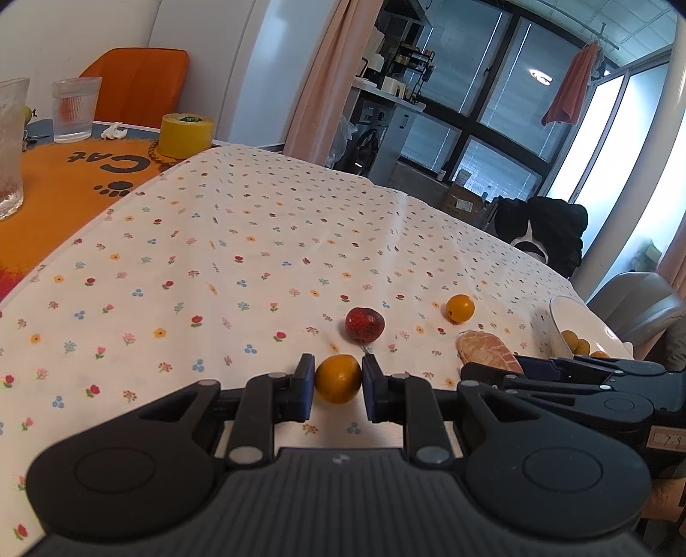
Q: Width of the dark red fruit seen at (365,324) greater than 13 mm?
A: yes
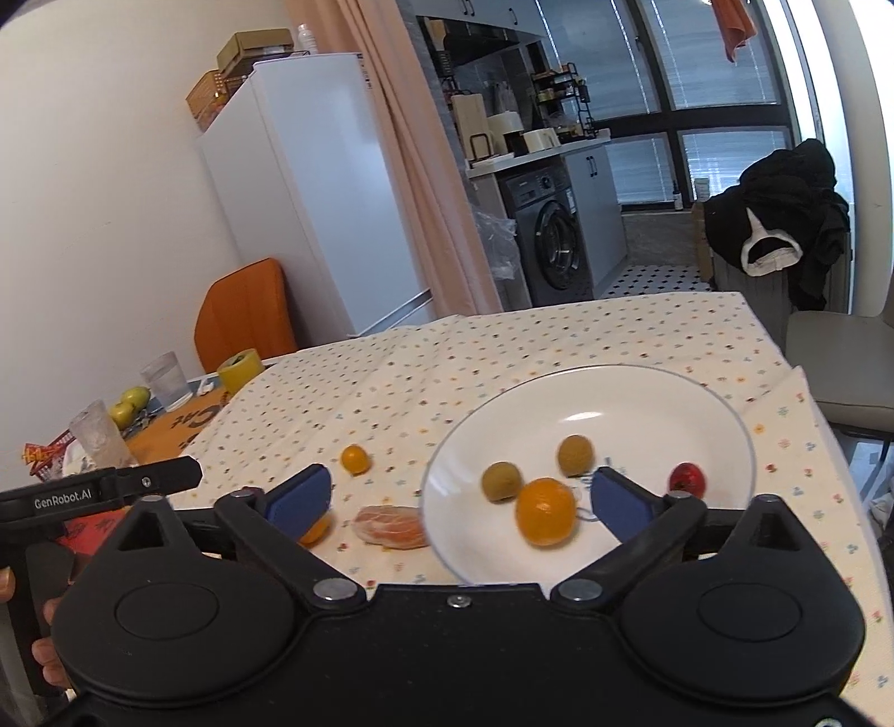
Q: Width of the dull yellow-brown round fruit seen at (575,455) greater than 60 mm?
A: no
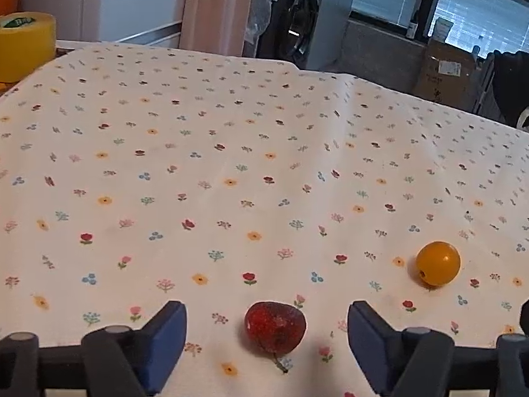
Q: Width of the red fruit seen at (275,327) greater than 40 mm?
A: no
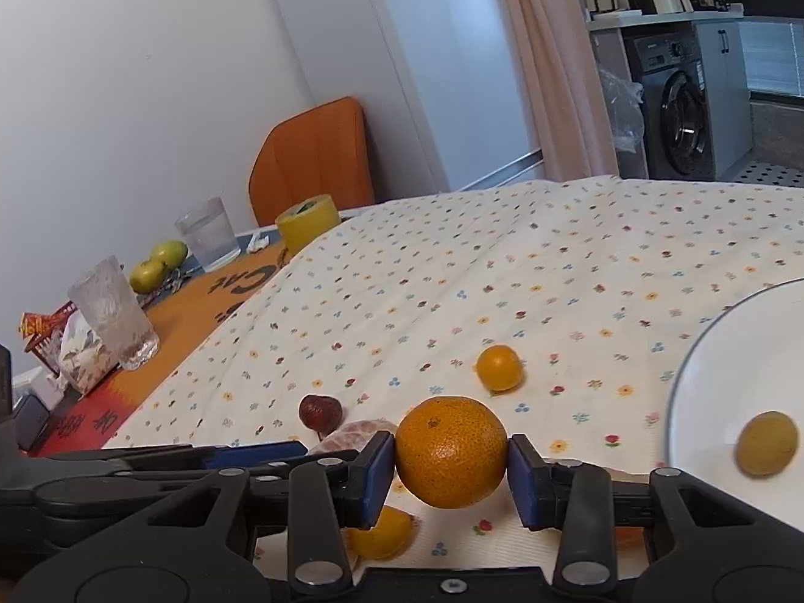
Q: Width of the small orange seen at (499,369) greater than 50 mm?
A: no
